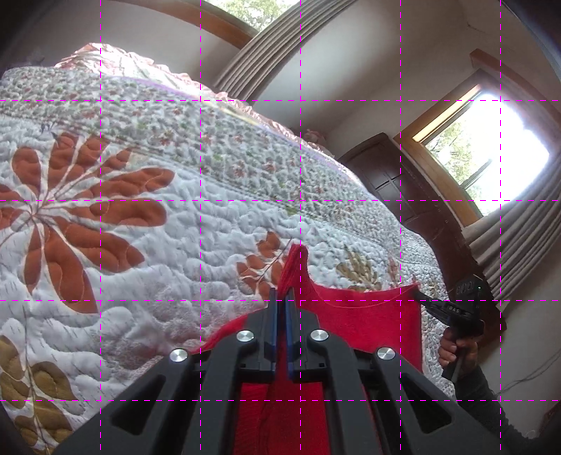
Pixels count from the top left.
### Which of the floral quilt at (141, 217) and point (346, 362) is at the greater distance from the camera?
the floral quilt at (141, 217)

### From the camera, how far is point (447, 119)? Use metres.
about 1.266 m

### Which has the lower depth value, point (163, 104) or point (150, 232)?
point (150, 232)

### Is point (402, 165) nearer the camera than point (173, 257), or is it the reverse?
point (173, 257)

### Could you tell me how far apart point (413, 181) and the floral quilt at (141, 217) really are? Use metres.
about 1.674 m

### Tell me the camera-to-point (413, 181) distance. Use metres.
about 1.336 m

